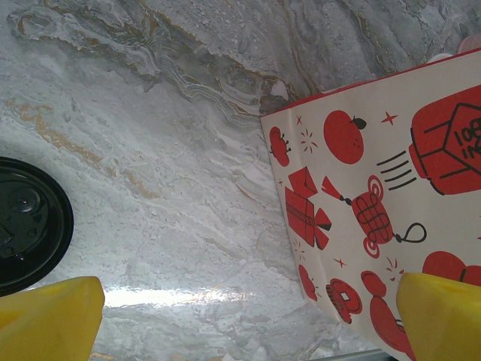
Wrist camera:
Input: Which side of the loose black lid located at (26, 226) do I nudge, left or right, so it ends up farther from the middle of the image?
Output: right
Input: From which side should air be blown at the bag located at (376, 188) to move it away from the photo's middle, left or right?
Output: left
